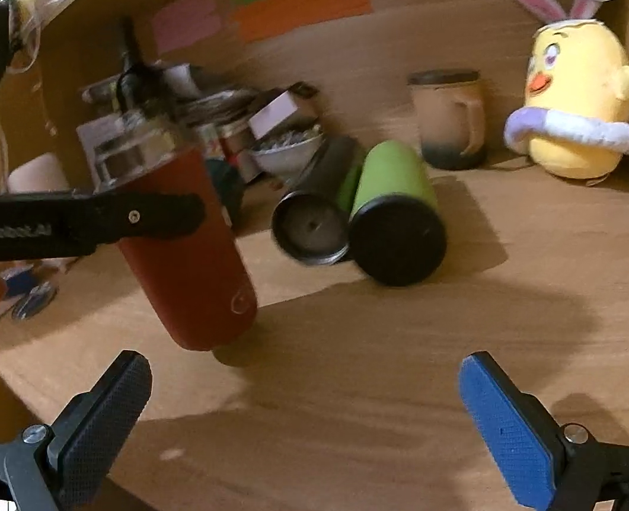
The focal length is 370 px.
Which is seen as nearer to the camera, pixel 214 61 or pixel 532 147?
pixel 532 147

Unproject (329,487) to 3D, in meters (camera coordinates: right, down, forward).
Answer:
(0.007, 0.098, 0.132)

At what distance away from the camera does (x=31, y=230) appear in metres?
0.091

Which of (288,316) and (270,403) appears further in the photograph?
(288,316)

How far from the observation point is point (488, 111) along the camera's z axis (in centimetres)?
43.1

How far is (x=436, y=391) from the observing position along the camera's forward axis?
0.164m

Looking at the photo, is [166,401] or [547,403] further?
[166,401]

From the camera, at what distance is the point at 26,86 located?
391 mm

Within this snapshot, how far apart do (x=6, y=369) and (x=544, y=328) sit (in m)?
0.434

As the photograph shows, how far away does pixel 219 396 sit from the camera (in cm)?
19.1

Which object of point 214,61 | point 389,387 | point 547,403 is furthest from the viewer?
point 214,61

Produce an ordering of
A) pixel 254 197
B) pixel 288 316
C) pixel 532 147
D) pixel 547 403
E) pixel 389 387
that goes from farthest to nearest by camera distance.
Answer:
pixel 254 197, pixel 532 147, pixel 288 316, pixel 389 387, pixel 547 403

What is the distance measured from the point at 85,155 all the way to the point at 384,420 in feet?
1.988

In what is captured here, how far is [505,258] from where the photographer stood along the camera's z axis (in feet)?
0.798

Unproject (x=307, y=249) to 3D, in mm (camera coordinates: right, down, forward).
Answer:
(-6, -5, 297)

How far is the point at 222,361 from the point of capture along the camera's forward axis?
21.8cm

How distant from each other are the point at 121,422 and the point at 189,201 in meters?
0.102

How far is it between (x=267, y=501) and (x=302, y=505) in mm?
16

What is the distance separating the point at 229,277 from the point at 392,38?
16.40 inches

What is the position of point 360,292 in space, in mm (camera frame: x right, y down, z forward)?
(32, 26, 252)

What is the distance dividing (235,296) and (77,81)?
0.559 m

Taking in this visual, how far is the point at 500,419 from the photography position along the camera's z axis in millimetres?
82

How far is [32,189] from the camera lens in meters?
0.368
